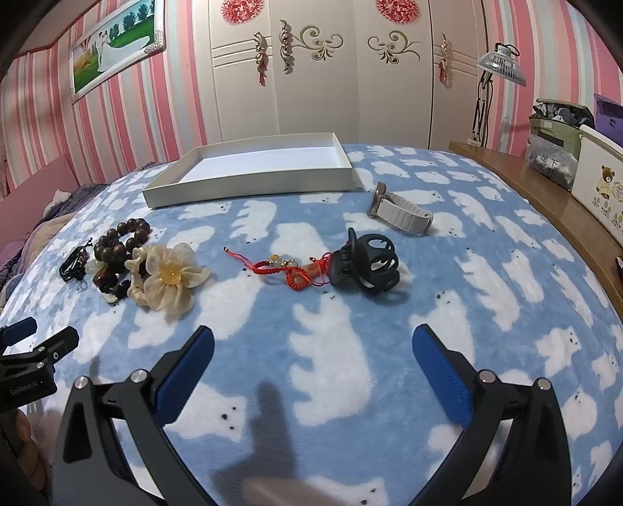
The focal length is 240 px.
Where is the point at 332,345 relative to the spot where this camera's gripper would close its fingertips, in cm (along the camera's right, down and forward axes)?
(1.3, 2.3, 2.2)

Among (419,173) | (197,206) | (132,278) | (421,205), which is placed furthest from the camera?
(419,173)

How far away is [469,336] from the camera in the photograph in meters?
0.143

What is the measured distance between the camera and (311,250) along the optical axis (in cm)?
22.8

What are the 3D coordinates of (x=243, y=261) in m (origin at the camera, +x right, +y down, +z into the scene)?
(-0.064, 0.005, 0.216)

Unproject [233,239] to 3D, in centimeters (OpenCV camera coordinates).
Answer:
(-8.5, -1.8, 24.8)

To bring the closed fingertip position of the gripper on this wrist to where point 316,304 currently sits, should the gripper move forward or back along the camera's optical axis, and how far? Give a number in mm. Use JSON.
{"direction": "forward", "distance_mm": 49}

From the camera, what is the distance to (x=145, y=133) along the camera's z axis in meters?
1.533

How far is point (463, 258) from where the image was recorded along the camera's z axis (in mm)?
207

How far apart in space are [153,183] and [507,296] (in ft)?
1.684

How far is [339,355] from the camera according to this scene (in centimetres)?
14.5

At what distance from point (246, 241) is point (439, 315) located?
195 mm

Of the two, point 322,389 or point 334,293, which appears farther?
point 334,293

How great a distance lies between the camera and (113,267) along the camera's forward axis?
7.79 inches

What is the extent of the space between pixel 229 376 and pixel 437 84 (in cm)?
141.2

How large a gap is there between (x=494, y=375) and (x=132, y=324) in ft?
0.806

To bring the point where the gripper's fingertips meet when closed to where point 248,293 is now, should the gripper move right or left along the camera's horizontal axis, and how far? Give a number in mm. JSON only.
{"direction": "left", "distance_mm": 53}

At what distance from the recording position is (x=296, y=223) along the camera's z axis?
0.266 m

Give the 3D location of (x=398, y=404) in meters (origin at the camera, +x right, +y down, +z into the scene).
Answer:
(0.051, 0.088, 0.115)

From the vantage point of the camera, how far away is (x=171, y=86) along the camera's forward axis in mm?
1306

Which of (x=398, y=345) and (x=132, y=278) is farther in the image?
(x=132, y=278)

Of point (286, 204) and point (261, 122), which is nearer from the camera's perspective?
point (286, 204)

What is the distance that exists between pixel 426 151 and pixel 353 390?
559 mm

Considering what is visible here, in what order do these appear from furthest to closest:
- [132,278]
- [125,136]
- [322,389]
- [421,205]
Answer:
[125,136]
[421,205]
[132,278]
[322,389]

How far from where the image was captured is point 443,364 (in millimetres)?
75

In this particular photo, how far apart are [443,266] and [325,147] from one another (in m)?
0.404

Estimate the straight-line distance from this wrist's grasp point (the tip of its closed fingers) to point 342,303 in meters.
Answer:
0.053
